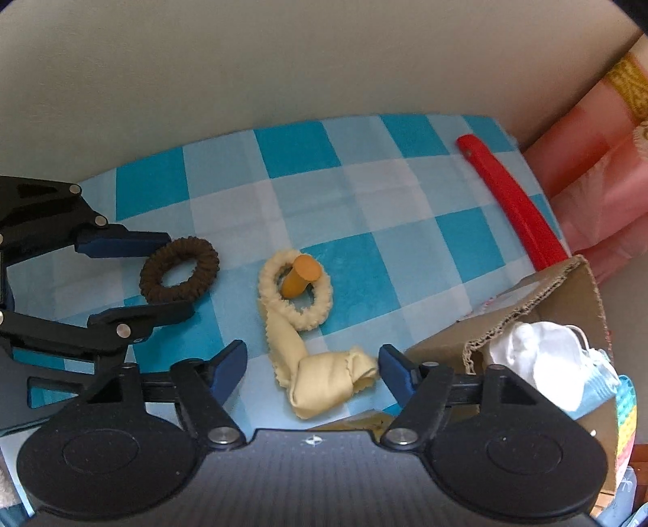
For this image, determine the depth of the open cardboard box at (563, 300). [mm] Answer in a sentence.
From the viewpoint of this photo, the open cardboard box at (563, 300) is 168 millimeters away.
The surface at (428, 271) is further than the surface at (364, 398) by how much in mm? Answer in a sentence.
The range offset of the surface at (428, 271) beyond the surface at (364, 398) is 32 millimeters.
need distance the surface at (462, 327) to the surface at (398, 38)
[mm] Answer in a sentence.
Measured point to point, the surface at (462, 327) and the surface at (398, 38) are 202 millimeters apart.
distance from camera to the upright orange peg at (300, 276) in mm? Answer in a sentence.
The z-distance from the camera to the upright orange peg at (300, 276) is 163 millimeters.
Which has the larger distance to the camera, the surface at (415, 273) or the surface at (462, 327)? Answer in a sentence.
From the camera's viewpoint, the farther of the surface at (415, 273) and the surface at (462, 327) is the surface at (415, 273).
Check whether the distance from the camera to the surface at (316, 342) exceeds 300 millimeters. Reply YES or NO.
NO
